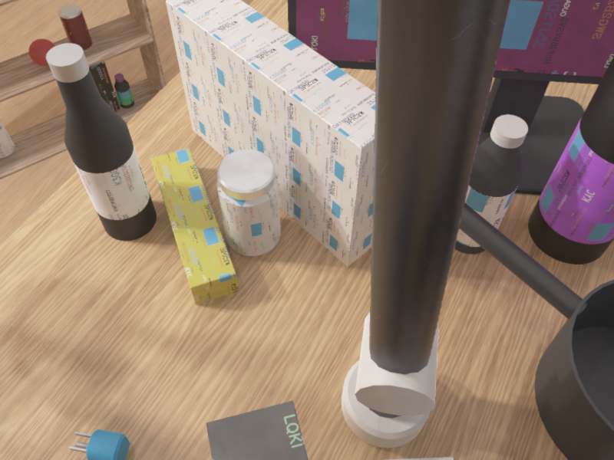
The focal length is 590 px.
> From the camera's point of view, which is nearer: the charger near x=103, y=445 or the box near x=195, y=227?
The charger.
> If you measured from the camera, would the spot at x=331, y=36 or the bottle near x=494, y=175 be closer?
The bottle near x=494, y=175.
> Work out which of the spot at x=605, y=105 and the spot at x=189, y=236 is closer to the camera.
The spot at x=605, y=105.
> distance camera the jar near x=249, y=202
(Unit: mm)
572 mm.
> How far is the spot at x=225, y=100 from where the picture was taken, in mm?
638 mm.
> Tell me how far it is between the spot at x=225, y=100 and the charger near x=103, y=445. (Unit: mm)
361 mm.
